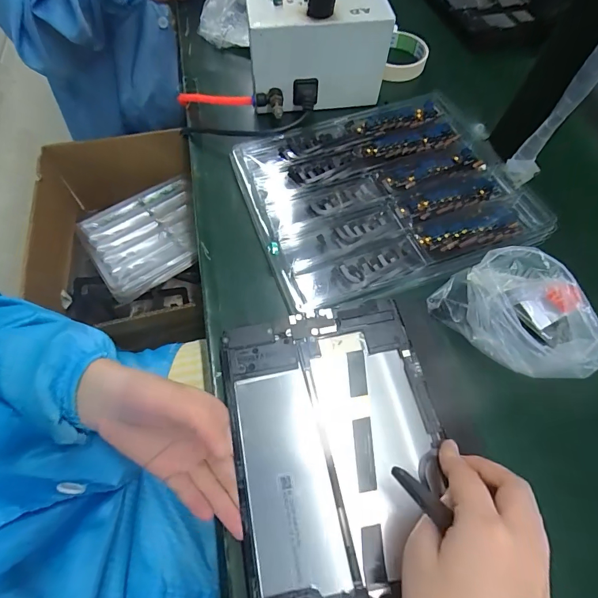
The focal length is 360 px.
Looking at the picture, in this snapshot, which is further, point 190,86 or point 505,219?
point 190,86

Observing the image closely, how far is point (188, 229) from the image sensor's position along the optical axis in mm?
671

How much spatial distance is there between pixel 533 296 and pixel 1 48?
1620 mm

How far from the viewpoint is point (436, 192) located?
1.254 ft

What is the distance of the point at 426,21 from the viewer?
557 mm

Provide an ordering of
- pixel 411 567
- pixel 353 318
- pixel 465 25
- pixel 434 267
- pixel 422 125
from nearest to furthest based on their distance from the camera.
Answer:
pixel 411 567 < pixel 353 318 < pixel 434 267 < pixel 422 125 < pixel 465 25

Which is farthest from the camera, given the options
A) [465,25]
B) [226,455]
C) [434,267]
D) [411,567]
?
[465,25]

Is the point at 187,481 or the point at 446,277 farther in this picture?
the point at 446,277

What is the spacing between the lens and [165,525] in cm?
35.9

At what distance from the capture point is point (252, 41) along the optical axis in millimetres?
372

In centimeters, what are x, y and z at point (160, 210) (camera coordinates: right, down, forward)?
(-28.1, -18.1, 70.9)

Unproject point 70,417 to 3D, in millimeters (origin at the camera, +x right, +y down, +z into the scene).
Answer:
(-166, 85, 263)

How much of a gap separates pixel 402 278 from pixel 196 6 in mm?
566

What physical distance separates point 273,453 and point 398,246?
8.63 inches

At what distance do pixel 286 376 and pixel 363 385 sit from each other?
0.198ft

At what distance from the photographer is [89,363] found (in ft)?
0.878

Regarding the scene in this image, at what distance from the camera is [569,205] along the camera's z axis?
46.5cm

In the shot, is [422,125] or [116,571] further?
[422,125]

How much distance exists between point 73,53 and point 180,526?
78.5 cm

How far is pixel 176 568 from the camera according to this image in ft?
1.154

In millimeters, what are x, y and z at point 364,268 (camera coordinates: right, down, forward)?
(62, -30, 345)

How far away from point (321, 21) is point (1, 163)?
5.075ft

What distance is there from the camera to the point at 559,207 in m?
0.459
